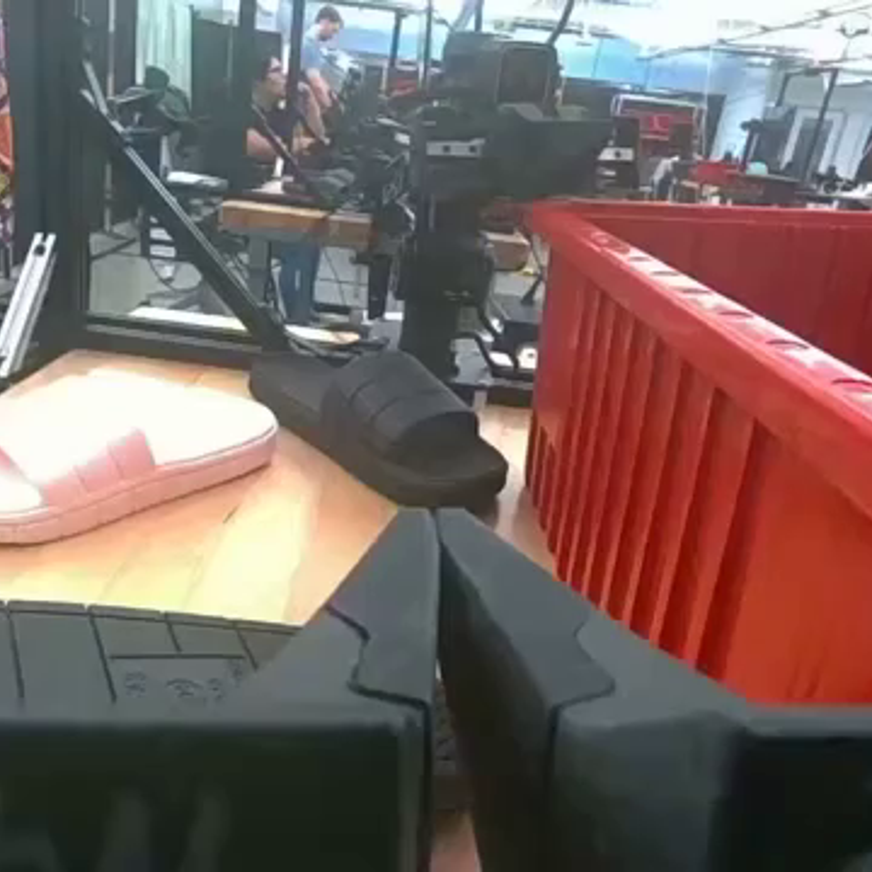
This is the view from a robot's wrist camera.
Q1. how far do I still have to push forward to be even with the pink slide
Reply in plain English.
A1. 346 mm from the fingertips.

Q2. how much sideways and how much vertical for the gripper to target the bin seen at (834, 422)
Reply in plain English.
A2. About 86 mm right and 2 mm up.

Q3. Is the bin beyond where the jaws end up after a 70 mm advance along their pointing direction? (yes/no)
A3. No.

